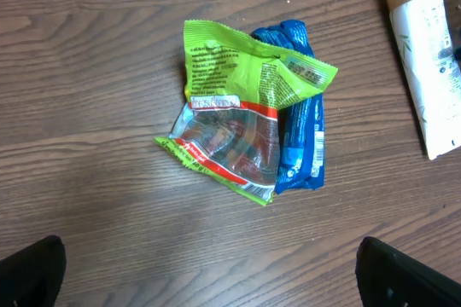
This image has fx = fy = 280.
the green snack packet @ x=252, y=77 in-plane end effector correction ... right 40 mm; up 26 mm
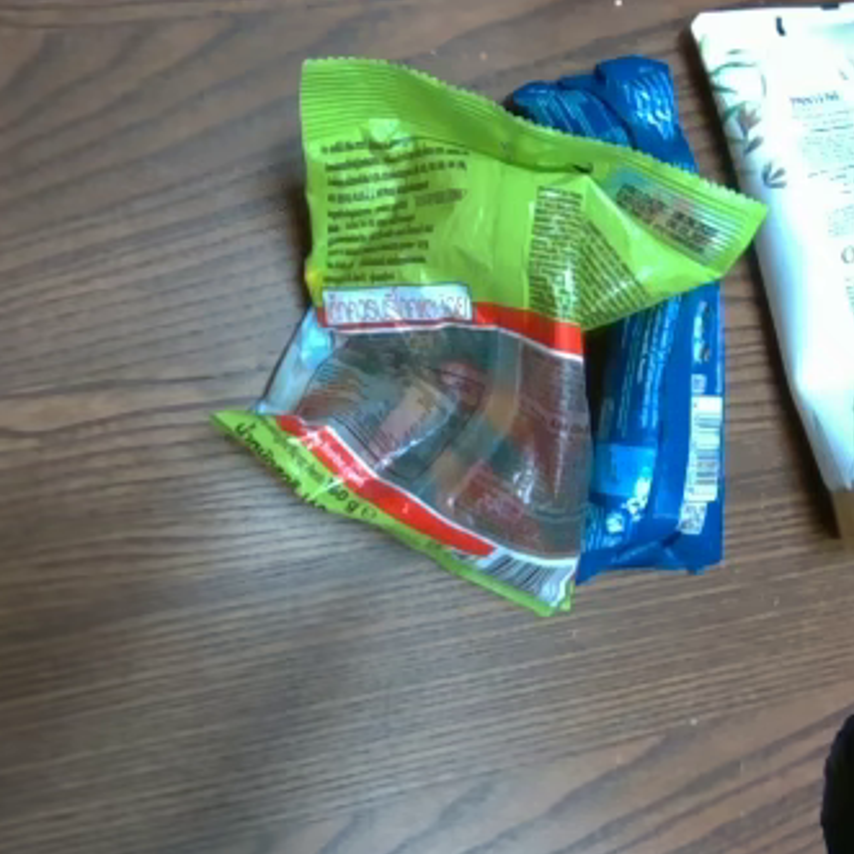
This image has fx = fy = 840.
the green snack packet @ x=504, y=230 in-plane end effector correction ... right 39 mm; up 25 mm
